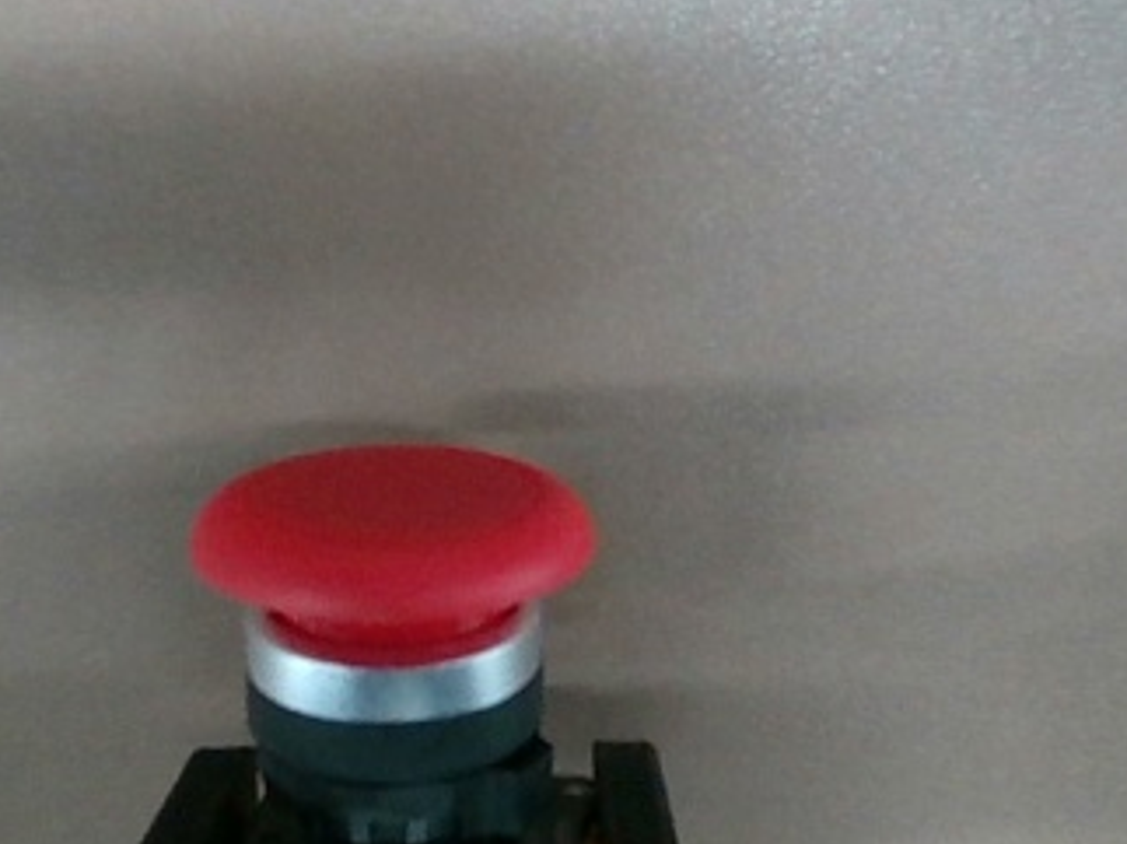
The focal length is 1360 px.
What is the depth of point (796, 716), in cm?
17.1
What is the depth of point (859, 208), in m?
0.160
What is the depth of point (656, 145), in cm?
15.9
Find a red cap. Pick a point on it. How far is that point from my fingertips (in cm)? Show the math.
Where the fingertips would meet: at (419, 817), depth ≈ 16.4 cm
Red cap: at (386, 555), depth ≈ 12.4 cm
Ahead = object depth - fingertip depth = 12.4 - 16.4 = -4.0 cm
Right of the fingertips ≈ 0.0 cm
Down from the fingertips ≈ -3.9 cm
Distance = √(ahead² + right² + down²) = √((-4.0)² + 0.0² + (-3.9)²) = 5.6 cm
